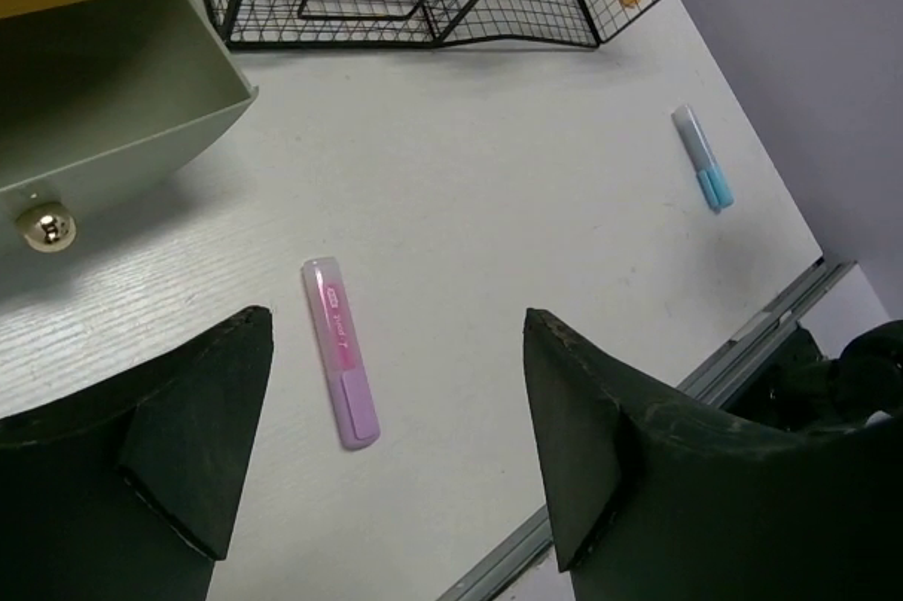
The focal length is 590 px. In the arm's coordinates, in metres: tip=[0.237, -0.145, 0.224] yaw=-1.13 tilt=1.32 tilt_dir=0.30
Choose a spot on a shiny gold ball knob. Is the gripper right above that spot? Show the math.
Shiny gold ball knob: at (48, 226)
Where the gripper would land: (217, 416)
Offset right in the picture ≈ -0.096 m
Offset up in the picture ≈ 0.066 m
Picture right, in the arm's axes = (cos(yaw), sin(yaw)) = (cos(-1.13), sin(-1.13)) = (0.427, -0.904)
Picture up, in the arm's axes = (-sin(yaw), cos(yaw)) = (0.904, 0.427)
Move = offset right × picture right + offset up × picture up = -0.096 × (0.427, -0.904) + 0.066 × (0.904, 0.427) = (0.019, 0.115) m
Target = tip + move = (0.237, -0.145) + (0.019, 0.115) = (0.256, -0.030) m
Length of the move = √(0.019² + 0.115²) = 0.117 m
Lined up (within 0.02 m)? 0.117 ≥ 0.02, so no
